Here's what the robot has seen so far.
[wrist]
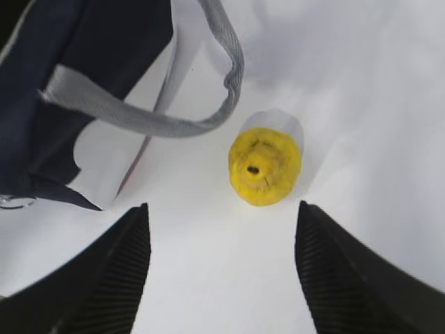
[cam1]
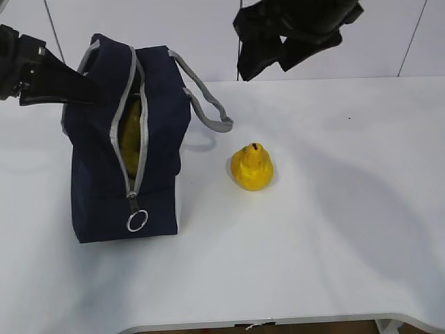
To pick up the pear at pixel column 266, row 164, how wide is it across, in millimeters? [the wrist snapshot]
67
